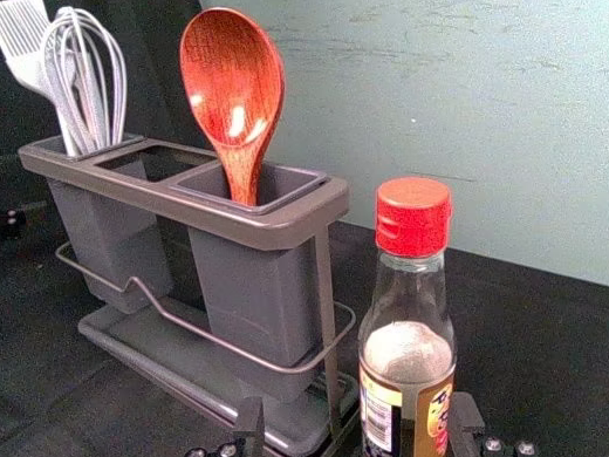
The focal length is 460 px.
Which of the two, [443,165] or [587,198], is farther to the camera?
[443,165]

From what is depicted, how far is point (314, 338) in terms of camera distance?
0.807 feet

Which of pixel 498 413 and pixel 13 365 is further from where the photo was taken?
pixel 13 365

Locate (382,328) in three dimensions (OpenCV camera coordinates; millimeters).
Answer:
(35, 45, 206)

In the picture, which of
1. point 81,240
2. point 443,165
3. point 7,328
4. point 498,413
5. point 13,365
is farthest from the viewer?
point 443,165

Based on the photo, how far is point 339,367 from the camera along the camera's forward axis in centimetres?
34.1

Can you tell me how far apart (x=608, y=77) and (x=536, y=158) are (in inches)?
5.24

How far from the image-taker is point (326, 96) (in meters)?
0.81

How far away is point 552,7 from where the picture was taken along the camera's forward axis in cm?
56.5

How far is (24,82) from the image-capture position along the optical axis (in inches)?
11.38

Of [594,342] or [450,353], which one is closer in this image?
[450,353]

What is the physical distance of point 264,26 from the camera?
827 mm

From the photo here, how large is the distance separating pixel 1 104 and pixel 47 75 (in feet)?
1.94

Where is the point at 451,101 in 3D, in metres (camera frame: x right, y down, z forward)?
(0.221, -0.191, 0.688)

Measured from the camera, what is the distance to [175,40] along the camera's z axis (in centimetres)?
87.9

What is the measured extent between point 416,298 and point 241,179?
108 millimetres

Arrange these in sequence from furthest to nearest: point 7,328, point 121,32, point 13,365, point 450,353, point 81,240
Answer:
point 121,32 → point 7,328 → point 13,365 → point 81,240 → point 450,353

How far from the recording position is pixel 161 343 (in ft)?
1.18

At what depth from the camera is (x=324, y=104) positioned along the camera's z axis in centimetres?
82.1

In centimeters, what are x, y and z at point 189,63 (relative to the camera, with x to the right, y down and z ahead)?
(-5.9, -8.5, 24.2)

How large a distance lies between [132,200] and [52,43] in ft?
0.38

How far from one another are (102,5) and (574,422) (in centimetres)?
89.8

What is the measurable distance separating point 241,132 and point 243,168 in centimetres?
1.8
